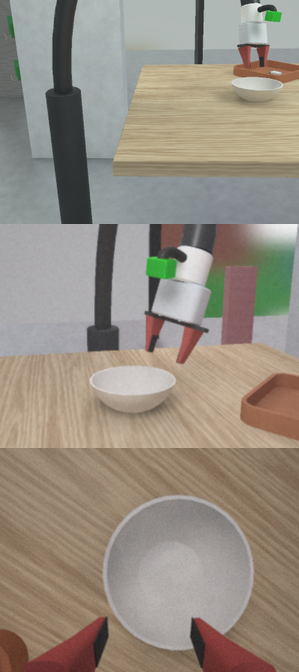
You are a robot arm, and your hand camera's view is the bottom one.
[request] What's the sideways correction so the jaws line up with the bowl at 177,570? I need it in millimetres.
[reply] Right 27 mm.
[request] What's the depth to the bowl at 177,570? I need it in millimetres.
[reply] 182 mm.
